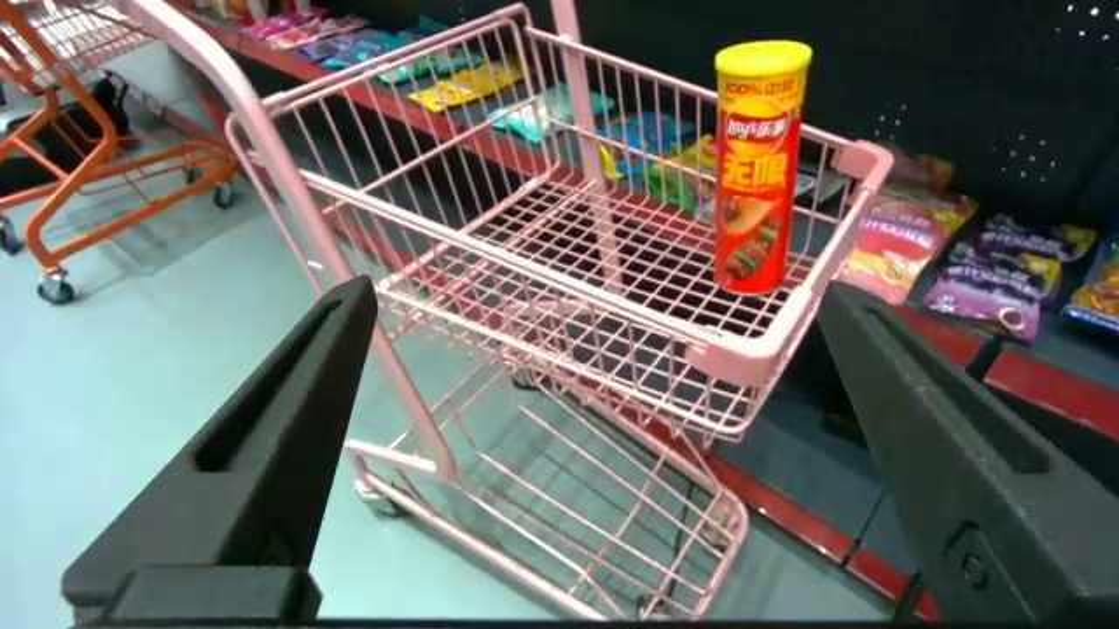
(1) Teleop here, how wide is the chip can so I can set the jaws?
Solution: From the image, the width of the chip can is estimated at 6.1 cm.
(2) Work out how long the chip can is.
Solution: At full length, the chip can measures close to 20.9 cm.
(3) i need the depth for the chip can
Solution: The chip can sits 44.7 cm from the camera.
